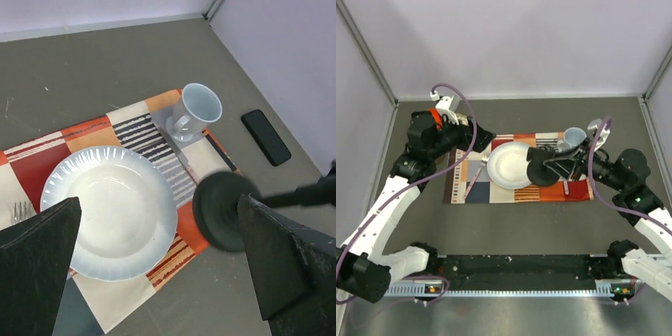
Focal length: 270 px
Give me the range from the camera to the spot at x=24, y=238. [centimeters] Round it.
Approx. 9 cm

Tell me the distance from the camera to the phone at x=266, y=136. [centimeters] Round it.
Approx. 69 cm

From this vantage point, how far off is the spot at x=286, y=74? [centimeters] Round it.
Approx. 78 cm

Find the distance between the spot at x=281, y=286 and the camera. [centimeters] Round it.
Approx. 10 cm

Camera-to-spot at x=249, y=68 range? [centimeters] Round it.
Approx. 85 cm

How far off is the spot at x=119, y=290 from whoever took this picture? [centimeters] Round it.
Approx. 40 cm

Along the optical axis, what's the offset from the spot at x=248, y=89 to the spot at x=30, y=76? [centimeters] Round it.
Approx. -28 cm

